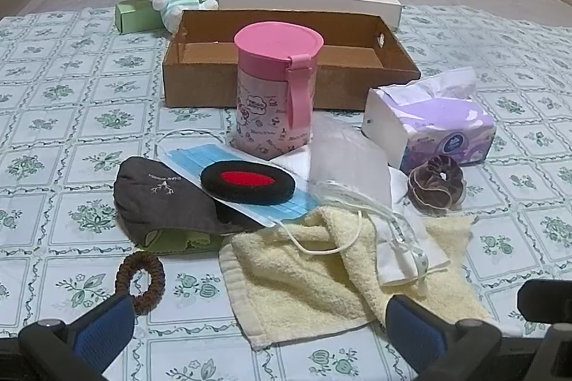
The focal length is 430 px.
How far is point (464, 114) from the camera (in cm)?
45.4
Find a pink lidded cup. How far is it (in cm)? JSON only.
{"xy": [277, 89], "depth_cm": 42.0}
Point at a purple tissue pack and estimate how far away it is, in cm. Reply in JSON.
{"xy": [434, 122], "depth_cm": 44.0}
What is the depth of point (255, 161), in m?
0.46
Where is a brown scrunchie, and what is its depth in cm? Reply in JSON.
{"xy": [437, 181], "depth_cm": 41.7}
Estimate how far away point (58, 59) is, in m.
0.66
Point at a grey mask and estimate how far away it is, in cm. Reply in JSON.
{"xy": [162, 198], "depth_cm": 38.2}
